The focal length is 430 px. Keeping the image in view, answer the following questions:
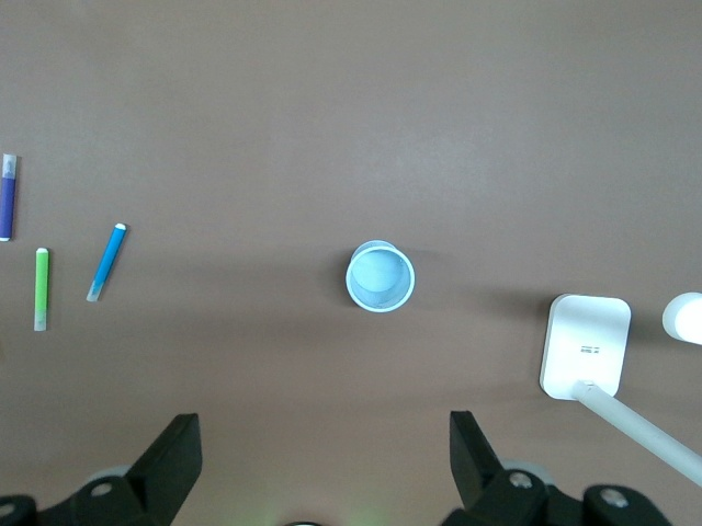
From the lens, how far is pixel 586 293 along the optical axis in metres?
0.660

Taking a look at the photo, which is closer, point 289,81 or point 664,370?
point 289,81

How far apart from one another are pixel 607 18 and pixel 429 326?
1.701 ft

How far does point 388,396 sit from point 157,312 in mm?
393

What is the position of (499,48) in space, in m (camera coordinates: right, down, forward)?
(0.212, -0.315, 0.613)

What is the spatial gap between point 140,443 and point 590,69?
917 mm

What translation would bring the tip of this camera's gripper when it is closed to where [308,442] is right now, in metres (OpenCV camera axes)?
(-0.063, 0.234, 0.535)

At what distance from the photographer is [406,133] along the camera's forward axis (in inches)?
24.82

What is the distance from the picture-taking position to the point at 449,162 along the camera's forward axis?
63.6 centimetres

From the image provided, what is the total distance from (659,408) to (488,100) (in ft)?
1.854

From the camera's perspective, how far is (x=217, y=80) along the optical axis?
623 mm

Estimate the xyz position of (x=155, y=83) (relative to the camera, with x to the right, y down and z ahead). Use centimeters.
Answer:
(-29.4, -26.9, 62.5)

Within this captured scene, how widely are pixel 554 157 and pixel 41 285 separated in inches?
31.95

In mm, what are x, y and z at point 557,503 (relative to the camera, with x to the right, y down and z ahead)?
(49, 58, 102)

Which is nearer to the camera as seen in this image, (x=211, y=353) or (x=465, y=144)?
(x=465, y=144)

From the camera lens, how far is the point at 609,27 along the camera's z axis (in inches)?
23.89

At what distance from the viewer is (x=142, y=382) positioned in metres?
0.688

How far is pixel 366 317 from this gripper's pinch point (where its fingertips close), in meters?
0.507

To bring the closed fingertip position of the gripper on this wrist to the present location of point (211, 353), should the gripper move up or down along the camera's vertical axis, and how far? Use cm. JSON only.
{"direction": "down", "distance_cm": 8.3}

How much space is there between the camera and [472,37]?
24.06 inches

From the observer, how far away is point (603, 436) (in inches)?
27.22

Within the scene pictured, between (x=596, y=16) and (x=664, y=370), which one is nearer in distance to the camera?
(x=596, y=16)

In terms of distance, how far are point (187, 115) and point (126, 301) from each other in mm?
306

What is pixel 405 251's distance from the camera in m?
0.655

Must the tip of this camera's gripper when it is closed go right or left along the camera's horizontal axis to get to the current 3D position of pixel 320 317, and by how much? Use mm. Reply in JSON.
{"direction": "left", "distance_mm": 41}
